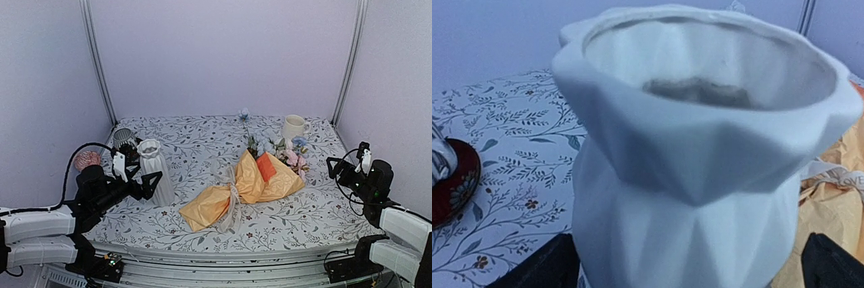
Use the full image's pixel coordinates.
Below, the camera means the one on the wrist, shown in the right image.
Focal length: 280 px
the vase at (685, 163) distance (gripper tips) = 2.6 in
